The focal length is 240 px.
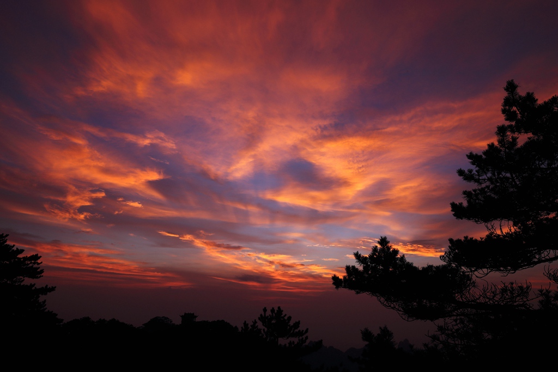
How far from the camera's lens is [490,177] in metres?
11.8

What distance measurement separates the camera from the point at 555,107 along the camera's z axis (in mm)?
10141

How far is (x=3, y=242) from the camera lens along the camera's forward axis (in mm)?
27219

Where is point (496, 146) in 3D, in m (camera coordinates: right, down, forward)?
(10.20, -1.84, 11.50)

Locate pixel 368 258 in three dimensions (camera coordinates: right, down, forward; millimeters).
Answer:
(4250, 3483, 11680)

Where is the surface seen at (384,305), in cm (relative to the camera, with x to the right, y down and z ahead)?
(480, 541, 1109)

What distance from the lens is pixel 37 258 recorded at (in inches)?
1139

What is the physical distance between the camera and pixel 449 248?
11266 mm

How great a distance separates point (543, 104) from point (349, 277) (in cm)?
1099

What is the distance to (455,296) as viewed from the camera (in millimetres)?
10211

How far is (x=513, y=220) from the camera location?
34.9 feet

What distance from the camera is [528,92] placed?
1075 cm

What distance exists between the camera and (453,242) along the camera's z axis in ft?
36.5

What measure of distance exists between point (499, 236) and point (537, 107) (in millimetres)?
5667
